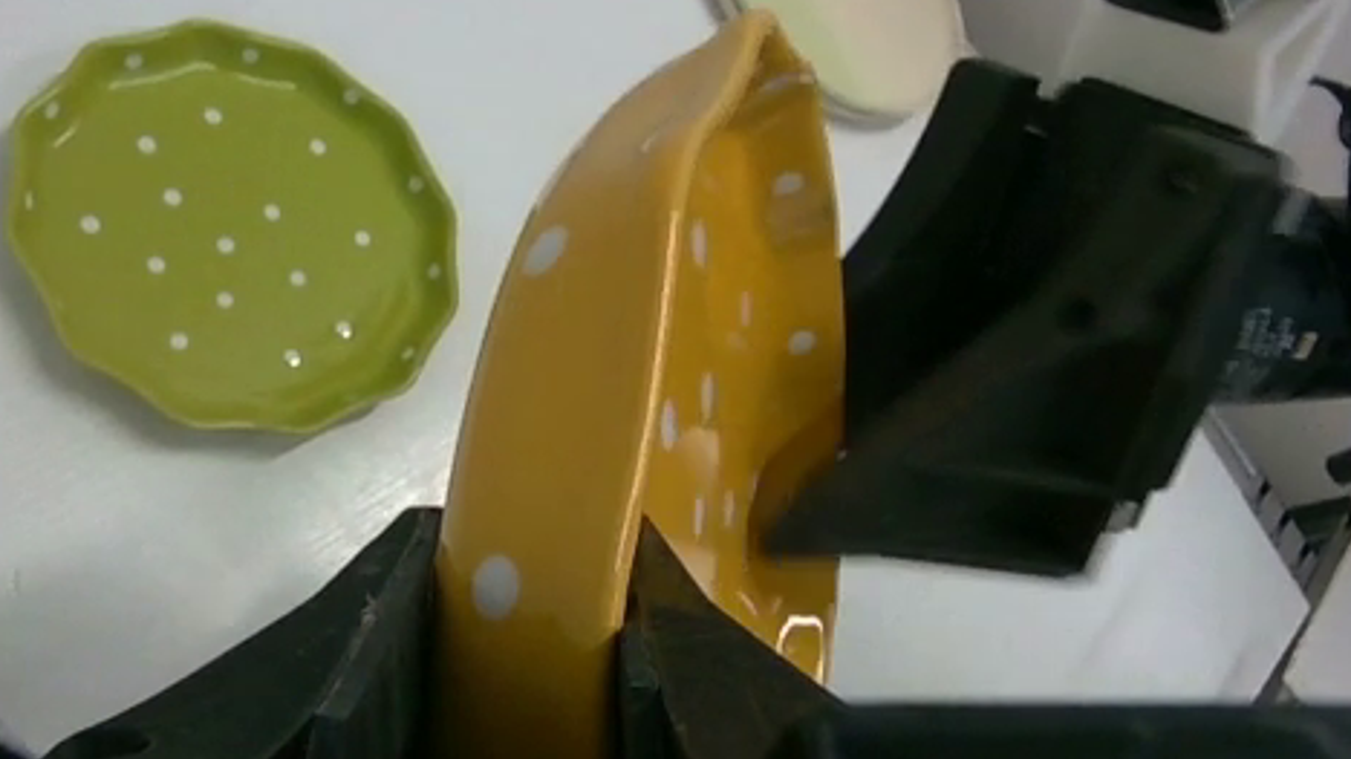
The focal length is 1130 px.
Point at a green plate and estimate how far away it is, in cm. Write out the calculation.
Position in the image: (232, 223)
Edges: (10, 211), (453, 240)
Apparent span = √((453 − 10)² + (240 − 211)²) = 444 px
Physical span ≈ 19.0 cm
Depth = focal length × physical span / apparent span = 1130 × 19.0 / 444 = 48.4 cm
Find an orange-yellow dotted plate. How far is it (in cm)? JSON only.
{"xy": [662, 359], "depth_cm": 11.3}
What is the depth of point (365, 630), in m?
0.10
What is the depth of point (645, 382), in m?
0.11
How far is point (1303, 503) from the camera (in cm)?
91.6
